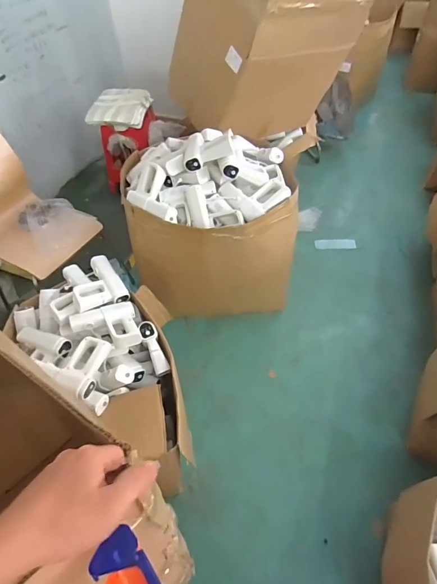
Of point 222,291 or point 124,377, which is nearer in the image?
point 124,377

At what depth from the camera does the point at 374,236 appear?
1.997 meters

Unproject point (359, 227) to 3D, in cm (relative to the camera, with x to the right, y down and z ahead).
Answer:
(79.0, -36.0, 200.1)

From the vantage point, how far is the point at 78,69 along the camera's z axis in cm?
225.2

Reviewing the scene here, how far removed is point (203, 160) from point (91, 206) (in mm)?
1374

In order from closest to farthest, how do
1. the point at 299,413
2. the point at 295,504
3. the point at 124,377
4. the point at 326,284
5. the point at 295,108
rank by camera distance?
the point at 124,377
the point at 295,504
the point at 299,413
the point at 295,108
the point at 326,284

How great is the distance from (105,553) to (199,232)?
1016 millimetres

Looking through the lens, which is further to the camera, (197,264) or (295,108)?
(295,108)

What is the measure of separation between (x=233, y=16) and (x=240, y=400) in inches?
57.26

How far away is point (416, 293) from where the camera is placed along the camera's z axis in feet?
6.293

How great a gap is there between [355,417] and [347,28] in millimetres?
1595

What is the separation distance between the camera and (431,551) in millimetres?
827

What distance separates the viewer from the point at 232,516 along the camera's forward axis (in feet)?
3.872

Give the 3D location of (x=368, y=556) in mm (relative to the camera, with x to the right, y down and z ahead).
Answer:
(489, 862, 1170)

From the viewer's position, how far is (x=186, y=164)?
125.3cm

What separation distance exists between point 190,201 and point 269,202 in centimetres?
28.5

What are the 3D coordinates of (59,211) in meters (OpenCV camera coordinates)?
(-0.702, -0.353, 1.578)

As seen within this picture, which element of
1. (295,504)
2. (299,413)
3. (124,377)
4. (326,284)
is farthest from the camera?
(326,284)

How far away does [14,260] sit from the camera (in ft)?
4.680

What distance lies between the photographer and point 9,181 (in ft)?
5.010

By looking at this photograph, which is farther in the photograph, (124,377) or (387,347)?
(387,347)

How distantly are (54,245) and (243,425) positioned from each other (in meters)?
1.055

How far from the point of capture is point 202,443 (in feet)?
4.365
